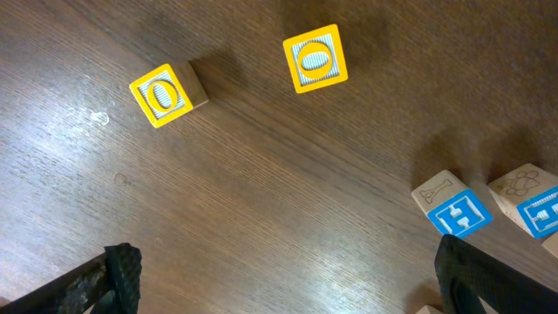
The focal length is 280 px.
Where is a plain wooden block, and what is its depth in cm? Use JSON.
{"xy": [524, 191], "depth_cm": 17.6}
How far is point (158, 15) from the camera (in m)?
0.184
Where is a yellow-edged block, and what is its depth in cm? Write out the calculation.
Location: (167, 91)
Edge pixels: (141, 106), (196, 77)
Apparent span = sqrt((196 - 141)**2 + (106 - 77)**2) = 62 px
Actual span ~ 4.0 cm
Depth = focal length * actual span / apparent span = 280 * 4.0 / 62 = 18.1 cm
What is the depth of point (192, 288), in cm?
26.3
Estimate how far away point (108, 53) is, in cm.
19.5
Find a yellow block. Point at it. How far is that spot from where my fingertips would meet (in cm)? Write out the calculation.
Where the fingertips would meet: at (276, 257), depth ~ 9.5 cm
Yellow block: at (312, 48), depth ~ 15.3 cm
Forward = object depth - fingertip depth = 15.3 - 9.5 = 5.8 cm
Right of the fingertips ~ 1.9 cm
Down from the fingertips ~ -9.3 cm
Total distance = sqrt(forward**2 + right**2 + down**2) = sqrt(5.8**2 + 1.9**2 + (-9.3)**2) = 11.1 cm
